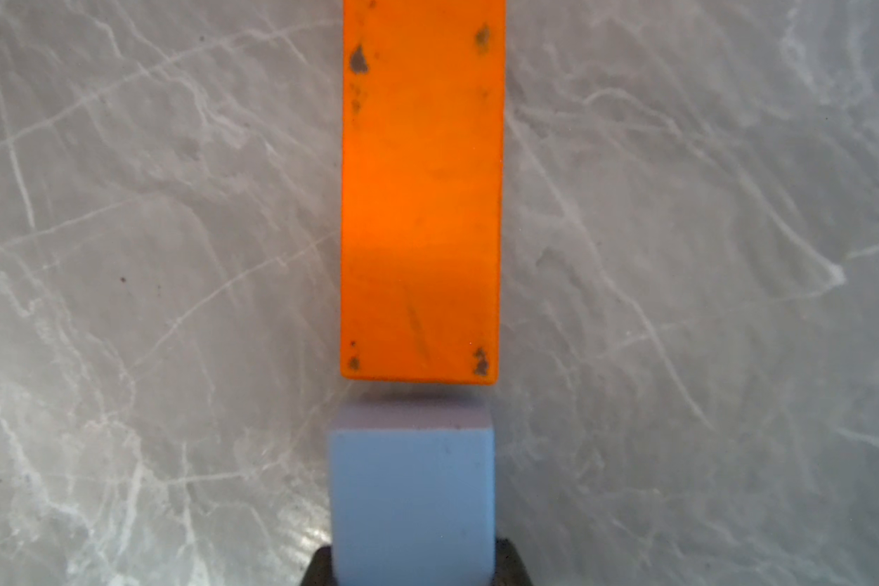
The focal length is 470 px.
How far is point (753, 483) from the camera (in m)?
0.095
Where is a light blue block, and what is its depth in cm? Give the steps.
Pixel: (409, 454)
Edge pixels: (334, 569), (493, 567)
Size in the image = sqrt((493 - 334)**2 + (569 - 567)**2) = 159 px
Real size ~ 2.8 cm
Depth = focal length * real size / size in the image = 470 * 2.8 / 159 = 8.3 cm
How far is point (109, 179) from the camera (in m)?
0.103
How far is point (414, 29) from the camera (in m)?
0.082
